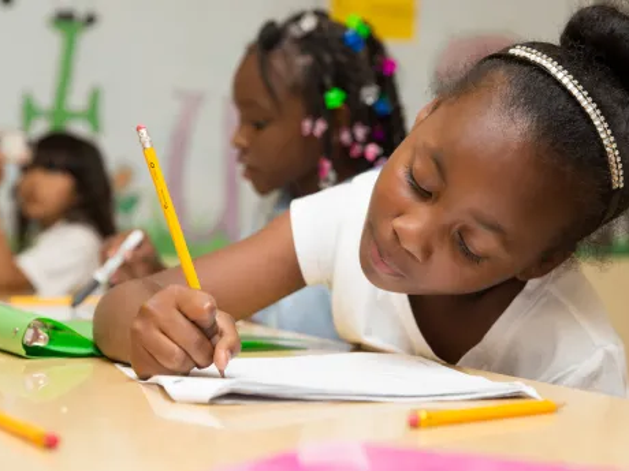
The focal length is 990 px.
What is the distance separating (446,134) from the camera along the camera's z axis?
74 centimetres

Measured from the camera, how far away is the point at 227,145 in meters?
2.00

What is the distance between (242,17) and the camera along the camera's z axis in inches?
78.9

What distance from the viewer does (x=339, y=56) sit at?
1.39 meters

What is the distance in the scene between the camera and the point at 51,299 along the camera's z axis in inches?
50.3

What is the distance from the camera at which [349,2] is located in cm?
203

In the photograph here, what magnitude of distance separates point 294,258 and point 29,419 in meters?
0.42

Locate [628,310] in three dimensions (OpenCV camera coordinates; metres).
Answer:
(0.70, 0.17, 2.24)

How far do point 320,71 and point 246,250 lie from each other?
0.57m

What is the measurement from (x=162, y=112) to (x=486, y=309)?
1223 mm

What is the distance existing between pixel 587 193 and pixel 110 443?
0.42 meters

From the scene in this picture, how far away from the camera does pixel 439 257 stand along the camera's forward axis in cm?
73

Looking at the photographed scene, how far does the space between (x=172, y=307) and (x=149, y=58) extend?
54.4 inches

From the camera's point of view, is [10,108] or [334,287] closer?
[334,287]

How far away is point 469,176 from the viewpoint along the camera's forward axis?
71cm

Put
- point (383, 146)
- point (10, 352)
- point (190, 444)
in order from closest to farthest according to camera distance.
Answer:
1. point (190, 444)
2. point (10, 352)
3. point (383, 146)

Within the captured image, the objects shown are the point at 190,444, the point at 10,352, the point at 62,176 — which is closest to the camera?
the point at 190,444

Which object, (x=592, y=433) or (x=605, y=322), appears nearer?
(x=592, y=433)

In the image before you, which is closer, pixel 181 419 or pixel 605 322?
pixel 181 419

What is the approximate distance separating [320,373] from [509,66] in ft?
0.93

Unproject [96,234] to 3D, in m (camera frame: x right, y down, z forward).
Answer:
(-0.43, 0.00, 1.95)

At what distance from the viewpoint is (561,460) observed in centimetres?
45

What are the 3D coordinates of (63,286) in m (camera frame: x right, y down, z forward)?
(-0.47, 0.09, 1.84)
